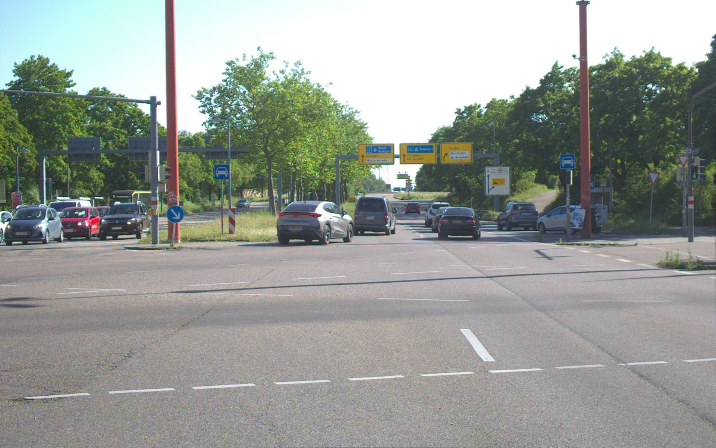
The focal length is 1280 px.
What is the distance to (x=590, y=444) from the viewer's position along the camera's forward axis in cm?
848

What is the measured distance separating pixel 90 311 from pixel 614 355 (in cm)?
808

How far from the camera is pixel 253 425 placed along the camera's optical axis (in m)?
9.15

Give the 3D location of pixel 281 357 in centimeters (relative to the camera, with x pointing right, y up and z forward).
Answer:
(-74, -137, 1283)

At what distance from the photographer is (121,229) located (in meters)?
54.8

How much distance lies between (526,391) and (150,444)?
3.71 m

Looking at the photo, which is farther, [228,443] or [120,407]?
[120,407]

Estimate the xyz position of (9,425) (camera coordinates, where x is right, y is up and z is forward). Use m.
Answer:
(-2.46, -1.45, 9.09)

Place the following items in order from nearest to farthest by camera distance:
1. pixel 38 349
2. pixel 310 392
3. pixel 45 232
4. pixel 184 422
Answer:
1. pixel 184 422
2. pixel 310 392
3. pixel 38 349
4. pixel 45 232

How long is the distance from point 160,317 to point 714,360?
7455mm

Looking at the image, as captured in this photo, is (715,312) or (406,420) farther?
(715,312)

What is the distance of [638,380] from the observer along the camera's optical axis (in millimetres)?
11386

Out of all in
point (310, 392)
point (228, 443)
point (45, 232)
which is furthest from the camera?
point (45, 232)

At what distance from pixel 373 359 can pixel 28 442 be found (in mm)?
4860

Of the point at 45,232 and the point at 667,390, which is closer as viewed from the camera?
the point at 667,390

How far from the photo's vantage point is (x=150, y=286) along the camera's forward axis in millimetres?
23043

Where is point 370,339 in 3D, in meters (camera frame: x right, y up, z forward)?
(0.16, -1.35, 14.53)

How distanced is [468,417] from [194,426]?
202 cm

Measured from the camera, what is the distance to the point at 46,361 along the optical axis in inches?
491

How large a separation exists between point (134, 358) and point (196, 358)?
62 centimetres

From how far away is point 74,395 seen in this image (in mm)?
10472

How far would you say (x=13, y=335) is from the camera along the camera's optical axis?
14972 millimetres

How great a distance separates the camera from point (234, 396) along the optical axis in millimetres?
10396
